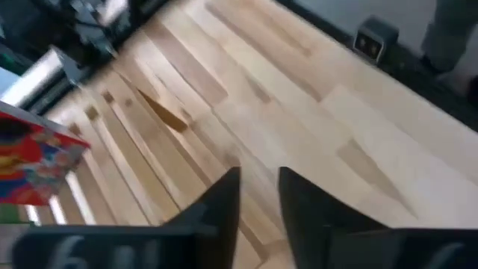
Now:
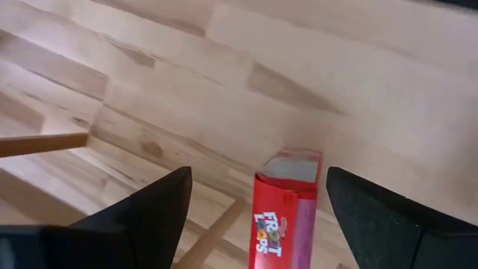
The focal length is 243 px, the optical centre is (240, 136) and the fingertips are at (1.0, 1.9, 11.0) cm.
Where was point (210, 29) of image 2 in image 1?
[326, 99]
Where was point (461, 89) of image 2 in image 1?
out of view
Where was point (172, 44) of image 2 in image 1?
[290, 95]
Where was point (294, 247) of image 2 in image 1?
out of view
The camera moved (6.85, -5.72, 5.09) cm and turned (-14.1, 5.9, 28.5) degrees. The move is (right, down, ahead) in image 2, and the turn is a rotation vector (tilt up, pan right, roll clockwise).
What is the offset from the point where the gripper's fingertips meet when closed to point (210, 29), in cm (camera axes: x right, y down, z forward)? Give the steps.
Match in image 1: (326, 99)
Lens distortion: small
Corrected for the turn = (326, 99) rotated by (14.1, -5.9, -28.5) degrees = (261, 4)
Parallax in x = 261 − 210 = 51 px
Pixels from centre = 261 − 240 = 21 px
Depth = (focal length × move right − pixels from centre × move ahead) / parallax = (243 × 6.85 − 21 × 5.09) / 51 = (1664.55 − 106.89) / 51 = 1557.66 / 51 = 30.5 cm
Right of the camera ≈ -3.9 cm
Down from the camera ≈ -13.5 cm
From the fingertips = (right, down, depth) − fingertips = (-3.9, -13.5, 30.5) − (1.0, 1.9, 11.0) = (-4.9, -15.4, 19.5) cm
If I closed now, would that point be between the fingertips? no
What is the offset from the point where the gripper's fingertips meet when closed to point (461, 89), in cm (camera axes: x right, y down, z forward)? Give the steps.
Match in image 1: out of view, so can't triangulate
Estimated depth ≈ 22.5 cm
Right of the camera ≈ 20.7 cm
Down from the camera ≈ -4.5 cm
From the fingertips = (right, down, depth) − fingertips = (20.7, -4.5, 22.5) − (1.0, 1.9, 11.0) = (19.7, -6.4, 11.5) cm
If I closed now, would that point be between the fingertips? no
